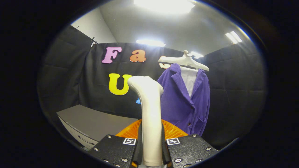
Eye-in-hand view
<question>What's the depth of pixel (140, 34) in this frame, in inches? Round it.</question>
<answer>It's 81 in away.</answer>
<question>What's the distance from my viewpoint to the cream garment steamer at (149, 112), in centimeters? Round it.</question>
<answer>Roughly 11 cm from the viewpoint.</answer>
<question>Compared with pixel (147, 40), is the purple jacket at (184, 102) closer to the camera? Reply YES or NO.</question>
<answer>YES</answer>
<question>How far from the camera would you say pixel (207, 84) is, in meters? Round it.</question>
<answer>Somewhere near 0.42 m.</answer>
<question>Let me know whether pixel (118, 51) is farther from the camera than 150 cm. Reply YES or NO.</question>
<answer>NO</answer>
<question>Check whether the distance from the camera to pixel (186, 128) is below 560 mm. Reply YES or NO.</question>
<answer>YES</answer>
